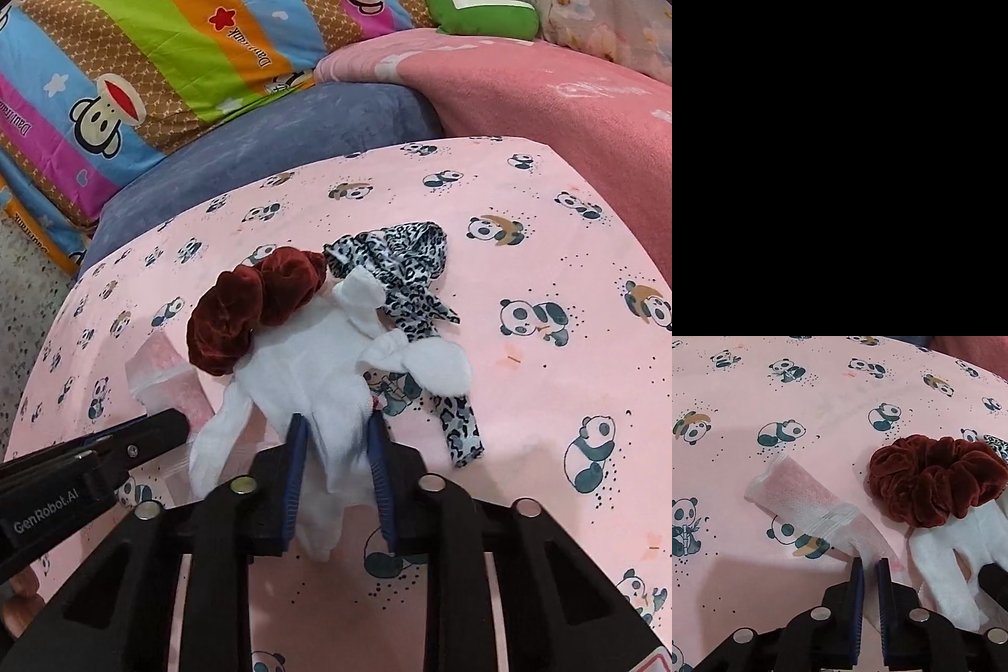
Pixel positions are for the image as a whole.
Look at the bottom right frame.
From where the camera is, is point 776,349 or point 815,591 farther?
point 776,349

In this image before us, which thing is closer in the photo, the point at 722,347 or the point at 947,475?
the point at 947,475

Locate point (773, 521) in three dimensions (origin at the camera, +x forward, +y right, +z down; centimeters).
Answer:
(13.5, -3.6, 0.9)

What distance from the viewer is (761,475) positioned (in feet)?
0.47

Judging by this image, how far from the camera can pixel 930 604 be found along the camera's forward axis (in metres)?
0.12

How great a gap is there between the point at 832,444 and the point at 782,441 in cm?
3.3

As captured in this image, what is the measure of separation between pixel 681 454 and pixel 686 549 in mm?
66

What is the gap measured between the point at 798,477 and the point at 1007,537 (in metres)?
0.14

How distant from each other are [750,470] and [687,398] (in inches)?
3.85

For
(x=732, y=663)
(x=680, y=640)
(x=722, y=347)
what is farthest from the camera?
(x=722, y=347)

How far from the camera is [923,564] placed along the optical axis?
0.426ft

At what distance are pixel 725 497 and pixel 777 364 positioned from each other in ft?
0.43

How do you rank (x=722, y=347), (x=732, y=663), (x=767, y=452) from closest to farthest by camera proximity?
(x=732, y=663) < (x=767, y=452) < (x=722, y=347)

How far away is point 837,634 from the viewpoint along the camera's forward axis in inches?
2.92

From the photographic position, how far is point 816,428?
166 mm

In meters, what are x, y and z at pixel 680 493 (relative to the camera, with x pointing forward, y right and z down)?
(0.132, -0.099, -0.006)

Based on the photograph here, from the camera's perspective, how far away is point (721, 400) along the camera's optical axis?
168 millimetres

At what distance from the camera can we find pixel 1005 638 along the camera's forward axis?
5.8 centimetres

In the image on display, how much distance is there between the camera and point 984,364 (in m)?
0.38

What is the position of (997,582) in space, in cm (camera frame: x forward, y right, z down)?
(11.5, 8.5, 4.4)

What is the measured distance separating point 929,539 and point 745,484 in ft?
0.36

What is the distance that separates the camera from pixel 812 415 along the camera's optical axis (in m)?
0.17

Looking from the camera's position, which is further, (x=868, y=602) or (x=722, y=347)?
(x=722, y=347)
